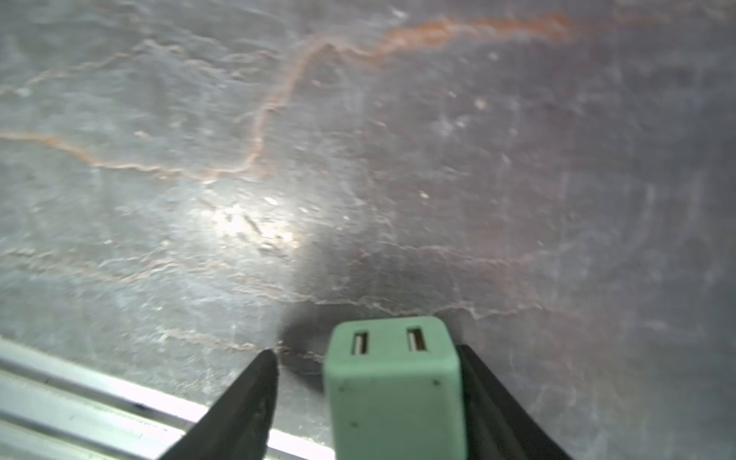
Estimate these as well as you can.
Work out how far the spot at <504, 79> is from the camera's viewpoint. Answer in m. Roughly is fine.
0.08 metres.
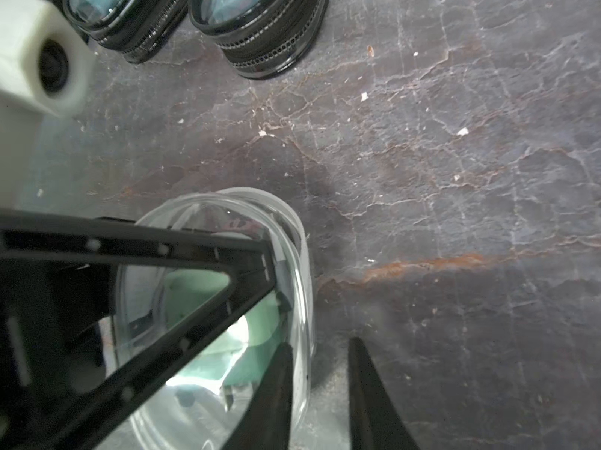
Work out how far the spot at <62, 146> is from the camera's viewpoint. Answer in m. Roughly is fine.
0.25 metres.
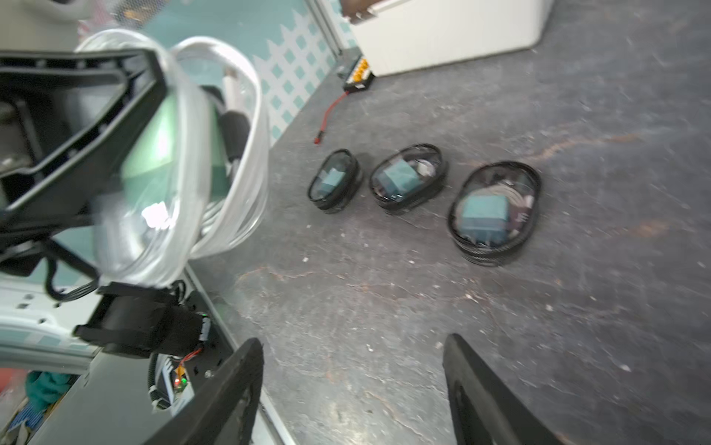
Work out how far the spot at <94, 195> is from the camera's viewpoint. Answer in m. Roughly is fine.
0.11 metres.
